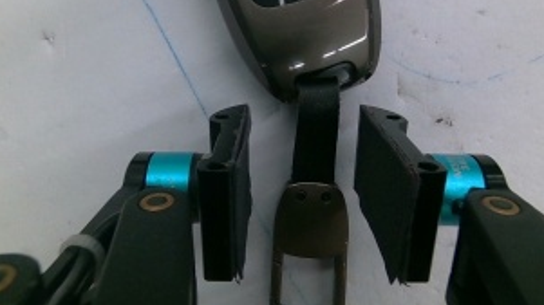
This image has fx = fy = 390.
longest dimension the narrow black strap
Report lengths in inches. 1.1 inches.
How wide is the narrow black strap from the gripper's point of view? Report lengths in inches. 0.4 inches.
Depth to the narrow black strap, please. Report lengths in inches. 4.2 inches.
